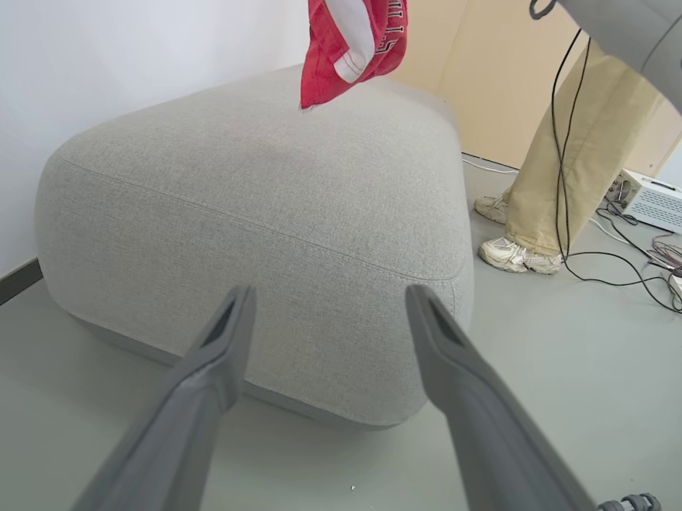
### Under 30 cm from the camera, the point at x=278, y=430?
no

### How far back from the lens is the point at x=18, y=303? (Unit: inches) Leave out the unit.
26

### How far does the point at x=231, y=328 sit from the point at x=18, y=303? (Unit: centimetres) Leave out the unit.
81

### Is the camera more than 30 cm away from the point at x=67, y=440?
yes

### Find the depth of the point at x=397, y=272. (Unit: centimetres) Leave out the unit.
40

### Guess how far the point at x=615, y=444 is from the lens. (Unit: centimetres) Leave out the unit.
68

